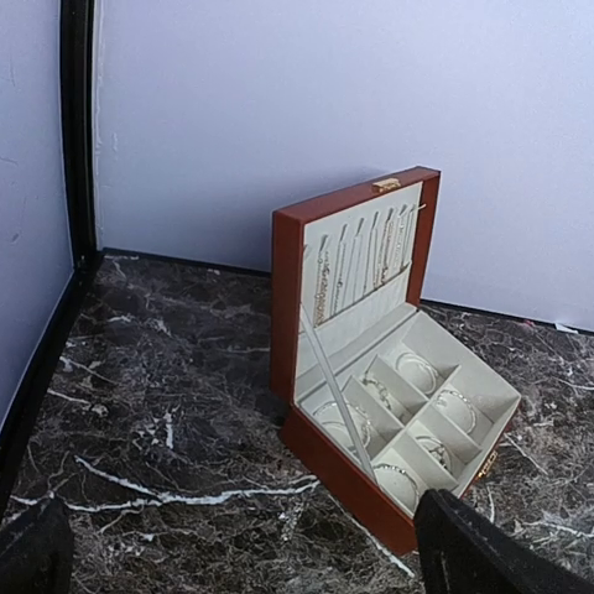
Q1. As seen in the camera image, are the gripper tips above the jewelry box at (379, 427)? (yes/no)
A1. No.

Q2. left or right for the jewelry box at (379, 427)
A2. Right, I think.

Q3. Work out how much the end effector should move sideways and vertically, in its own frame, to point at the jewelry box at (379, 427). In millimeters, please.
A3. Go 143mm right and 199mm down.

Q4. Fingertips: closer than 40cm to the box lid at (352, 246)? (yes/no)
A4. yes

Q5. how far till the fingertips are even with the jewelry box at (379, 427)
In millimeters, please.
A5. 257mm.

